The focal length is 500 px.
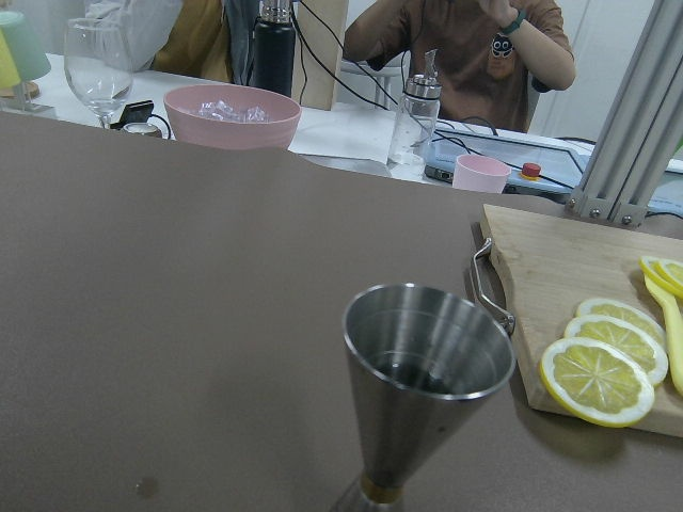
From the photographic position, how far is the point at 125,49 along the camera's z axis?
0.624m

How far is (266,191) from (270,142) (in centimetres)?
24.3

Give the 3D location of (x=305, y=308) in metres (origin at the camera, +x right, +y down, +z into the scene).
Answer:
(-0.024, 0.033, 0.327)

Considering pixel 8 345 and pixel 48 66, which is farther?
pixel 48 66

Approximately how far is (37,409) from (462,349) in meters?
0.204

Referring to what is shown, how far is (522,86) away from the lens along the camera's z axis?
1.378 m

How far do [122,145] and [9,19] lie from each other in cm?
40.3

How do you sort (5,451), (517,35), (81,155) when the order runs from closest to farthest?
(5,451) < (81,155) < (517,35)

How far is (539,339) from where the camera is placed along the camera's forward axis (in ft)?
0.993

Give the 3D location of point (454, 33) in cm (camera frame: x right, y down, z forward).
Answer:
(29.8, -60.2, 132.3)

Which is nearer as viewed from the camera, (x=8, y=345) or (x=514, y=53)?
(x=8, y=345)

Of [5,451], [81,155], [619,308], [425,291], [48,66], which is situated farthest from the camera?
[48,66]

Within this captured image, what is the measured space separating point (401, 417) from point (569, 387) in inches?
6.97

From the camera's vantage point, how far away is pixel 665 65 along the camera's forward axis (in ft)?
1.415

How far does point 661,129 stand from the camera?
17.97 inches

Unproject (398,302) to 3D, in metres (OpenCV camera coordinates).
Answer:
(0.018, 0.014, 0.157)

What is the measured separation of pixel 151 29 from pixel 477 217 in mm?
1018

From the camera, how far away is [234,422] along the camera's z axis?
243 mm

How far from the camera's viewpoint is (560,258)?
1.305 ft

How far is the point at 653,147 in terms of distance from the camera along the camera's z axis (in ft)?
1.526

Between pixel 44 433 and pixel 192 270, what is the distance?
0.144 metres

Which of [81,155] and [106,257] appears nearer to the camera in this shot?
[106,257]

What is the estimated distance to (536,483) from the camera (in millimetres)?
237
